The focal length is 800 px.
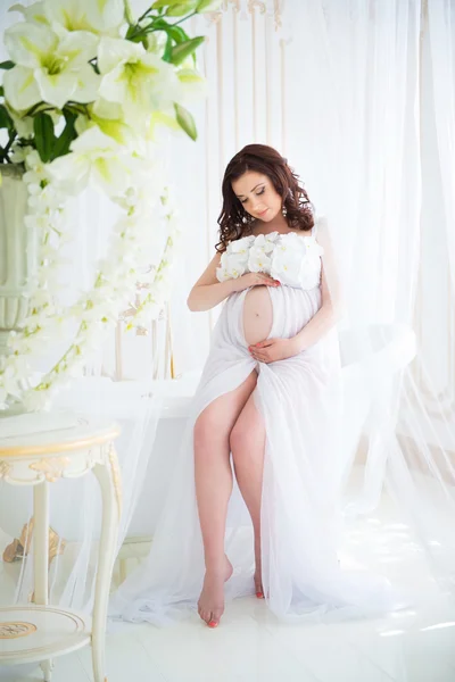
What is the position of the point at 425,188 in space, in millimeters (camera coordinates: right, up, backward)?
(600, 463, -2414)

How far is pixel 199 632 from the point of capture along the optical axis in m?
2.28

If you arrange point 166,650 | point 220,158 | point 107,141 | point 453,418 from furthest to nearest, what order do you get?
1. point 220,158
2. point 453,418
3. point 166,650
4. point 107,141

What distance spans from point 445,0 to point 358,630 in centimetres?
180

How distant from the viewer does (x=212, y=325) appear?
3.99 metres

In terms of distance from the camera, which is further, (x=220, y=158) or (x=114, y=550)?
(x=220, y=158)

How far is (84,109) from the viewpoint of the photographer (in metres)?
1.36

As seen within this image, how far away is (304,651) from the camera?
2.13m

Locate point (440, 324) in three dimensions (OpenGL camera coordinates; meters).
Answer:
(0.63, 0.05, -2.37)

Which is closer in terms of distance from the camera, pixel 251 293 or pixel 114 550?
pixel 114 550

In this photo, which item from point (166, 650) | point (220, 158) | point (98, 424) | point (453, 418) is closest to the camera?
point (98, 424)

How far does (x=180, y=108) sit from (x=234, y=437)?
55.0 inches

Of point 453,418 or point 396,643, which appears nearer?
point 396,643

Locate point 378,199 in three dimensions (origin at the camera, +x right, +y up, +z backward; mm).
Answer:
(412, 387, -2180)

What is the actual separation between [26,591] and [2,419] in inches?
33.1

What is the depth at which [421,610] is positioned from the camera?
2385 mm

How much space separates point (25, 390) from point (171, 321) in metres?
1.50

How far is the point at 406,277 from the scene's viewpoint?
88.4 inches

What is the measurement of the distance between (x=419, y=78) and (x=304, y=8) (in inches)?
15.1

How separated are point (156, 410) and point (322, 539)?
2.14ft

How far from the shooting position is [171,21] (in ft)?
7.89

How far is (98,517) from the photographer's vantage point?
100 inches

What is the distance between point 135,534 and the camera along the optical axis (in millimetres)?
2910
